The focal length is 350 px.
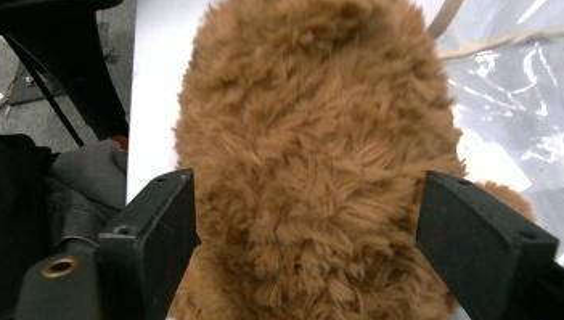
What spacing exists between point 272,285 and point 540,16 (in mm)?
333

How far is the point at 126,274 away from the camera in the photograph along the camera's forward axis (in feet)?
0.212

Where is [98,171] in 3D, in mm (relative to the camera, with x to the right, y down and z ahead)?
(-197, 12, 369)

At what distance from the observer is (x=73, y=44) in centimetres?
41.1

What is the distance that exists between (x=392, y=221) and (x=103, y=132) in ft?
1.803

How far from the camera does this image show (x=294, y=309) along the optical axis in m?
0.124

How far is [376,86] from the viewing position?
0.119 metres

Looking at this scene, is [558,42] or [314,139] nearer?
[314,139]

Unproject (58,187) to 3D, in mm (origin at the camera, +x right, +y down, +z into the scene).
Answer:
(-230, 28, 351)

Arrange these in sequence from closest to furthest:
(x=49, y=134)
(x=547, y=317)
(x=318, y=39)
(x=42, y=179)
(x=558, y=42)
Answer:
(x=547, y=317) → (x=318, y=39) → (x=558, y=42) → (x=42, y=179) → (x=49, y=134)

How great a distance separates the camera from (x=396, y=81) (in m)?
0.119

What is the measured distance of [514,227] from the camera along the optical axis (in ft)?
0.225

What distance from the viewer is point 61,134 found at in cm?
115.3

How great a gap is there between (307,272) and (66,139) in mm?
1255

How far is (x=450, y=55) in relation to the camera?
297 mm

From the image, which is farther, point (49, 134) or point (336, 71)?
point (49, 134)

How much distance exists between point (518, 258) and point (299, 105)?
7.8 centimetres
